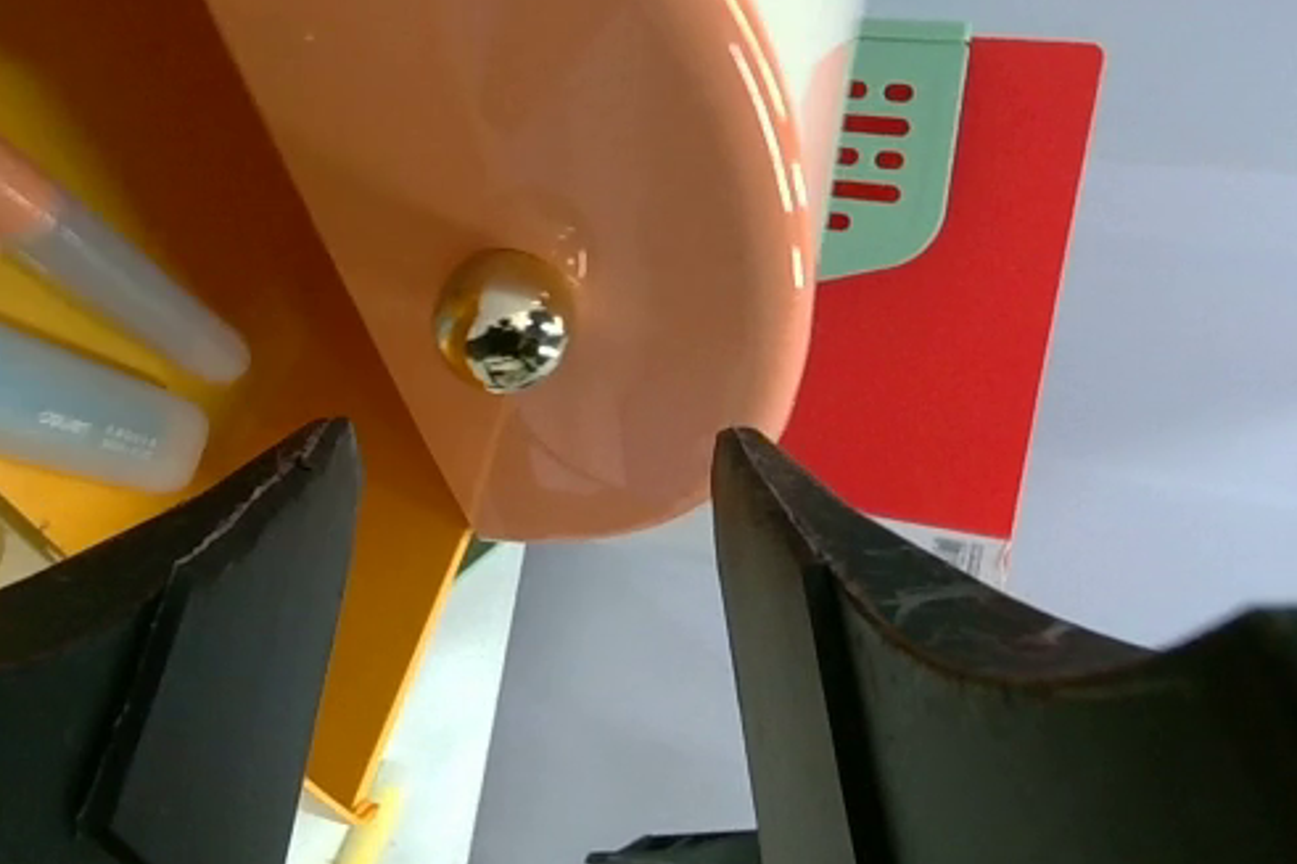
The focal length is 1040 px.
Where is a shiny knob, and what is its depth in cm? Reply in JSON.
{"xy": [503, 310], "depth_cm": 15.8}
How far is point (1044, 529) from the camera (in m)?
0.784
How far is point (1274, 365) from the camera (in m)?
0.759
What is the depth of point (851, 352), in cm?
42.1
